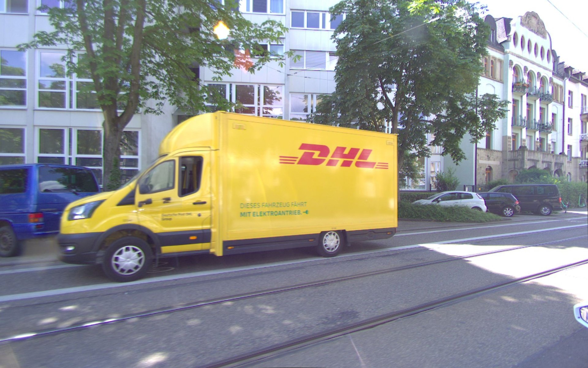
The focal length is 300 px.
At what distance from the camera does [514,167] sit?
30.9 metres

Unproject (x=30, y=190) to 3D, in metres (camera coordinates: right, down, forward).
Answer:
(-5.53, 0.09, 6.27)

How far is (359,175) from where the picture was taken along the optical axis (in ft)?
23.1

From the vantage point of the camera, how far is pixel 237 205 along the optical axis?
5607mm

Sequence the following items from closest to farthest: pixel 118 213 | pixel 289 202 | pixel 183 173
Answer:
pixel 118 213
pixel 289 202
pixel 183 173

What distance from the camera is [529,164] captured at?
3187 cm

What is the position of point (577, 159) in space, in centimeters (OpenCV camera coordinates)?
(3960, -358, 4252)

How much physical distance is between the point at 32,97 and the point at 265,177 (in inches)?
633

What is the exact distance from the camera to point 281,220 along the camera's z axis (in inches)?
237

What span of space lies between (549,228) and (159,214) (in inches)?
543

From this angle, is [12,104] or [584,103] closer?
[12,104]

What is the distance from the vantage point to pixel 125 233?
495 cm

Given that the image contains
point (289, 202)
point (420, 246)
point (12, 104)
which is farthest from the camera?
point (12, 104)

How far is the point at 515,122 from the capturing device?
3158 centimetres

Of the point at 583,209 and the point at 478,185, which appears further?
the point at 478,185

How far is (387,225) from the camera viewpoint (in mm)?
7493

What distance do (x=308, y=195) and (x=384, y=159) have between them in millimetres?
2354

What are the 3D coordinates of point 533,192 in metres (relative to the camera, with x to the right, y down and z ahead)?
(15.47, 0.40, 19.64)

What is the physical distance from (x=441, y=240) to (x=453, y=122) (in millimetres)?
10195

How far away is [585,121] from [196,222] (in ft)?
198

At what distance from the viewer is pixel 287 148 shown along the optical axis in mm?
6120

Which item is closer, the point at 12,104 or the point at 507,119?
the point at 12,104

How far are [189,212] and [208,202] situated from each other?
1.16 ft
